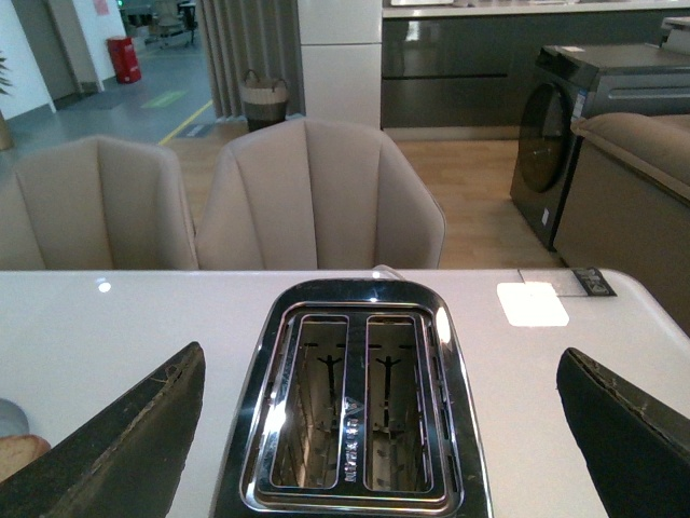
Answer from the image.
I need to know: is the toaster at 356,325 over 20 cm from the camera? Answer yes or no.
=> Yes
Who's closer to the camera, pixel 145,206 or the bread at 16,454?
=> The bread at 16,454
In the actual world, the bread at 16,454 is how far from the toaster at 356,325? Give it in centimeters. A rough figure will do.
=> Around 36 cm
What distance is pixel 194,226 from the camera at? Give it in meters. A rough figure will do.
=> Around 0.81 m
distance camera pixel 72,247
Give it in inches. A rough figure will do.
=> Around 35 in
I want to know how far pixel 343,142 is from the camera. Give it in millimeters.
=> Around 875 mm
